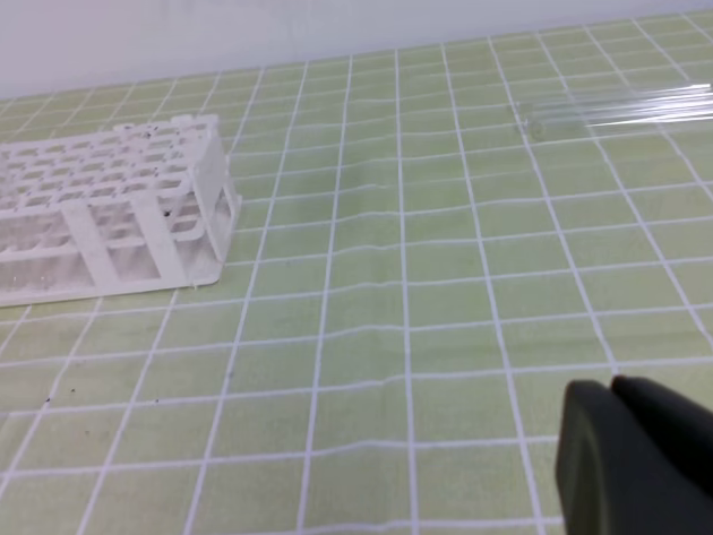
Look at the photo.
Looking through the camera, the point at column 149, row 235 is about 40.3 centimeters away.
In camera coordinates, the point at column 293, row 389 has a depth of 34.3 centimeters.
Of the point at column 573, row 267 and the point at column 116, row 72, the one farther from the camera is the point at column 116, row 72.
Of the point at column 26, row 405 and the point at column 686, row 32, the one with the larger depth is the point at column 686, row 32.
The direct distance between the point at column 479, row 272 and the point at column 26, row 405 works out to 25.8 centimeters.
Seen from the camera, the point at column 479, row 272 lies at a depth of 40.1 centimeters.
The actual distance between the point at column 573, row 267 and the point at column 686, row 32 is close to 39.8 centimeters.
